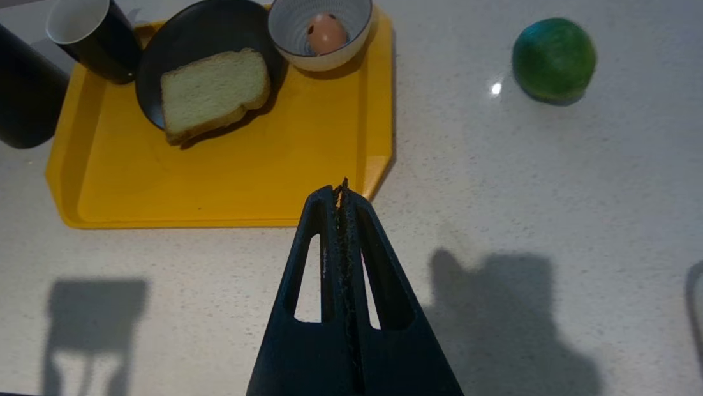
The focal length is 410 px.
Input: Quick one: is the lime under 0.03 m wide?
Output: no
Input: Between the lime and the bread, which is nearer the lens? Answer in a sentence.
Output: That's the lime.
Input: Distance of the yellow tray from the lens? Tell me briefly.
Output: 0.484 m.
